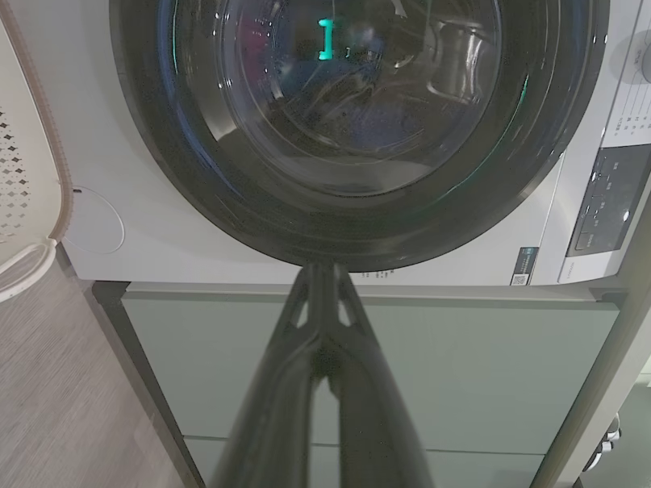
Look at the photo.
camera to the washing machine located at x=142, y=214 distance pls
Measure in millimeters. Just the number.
551

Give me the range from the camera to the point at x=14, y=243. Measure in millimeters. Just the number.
423

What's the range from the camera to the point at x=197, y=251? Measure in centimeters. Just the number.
57.5

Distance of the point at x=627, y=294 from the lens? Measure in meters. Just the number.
0.572

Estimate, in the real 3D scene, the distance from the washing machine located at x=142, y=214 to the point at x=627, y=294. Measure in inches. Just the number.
27.9

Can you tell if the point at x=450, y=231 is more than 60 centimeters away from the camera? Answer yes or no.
No.

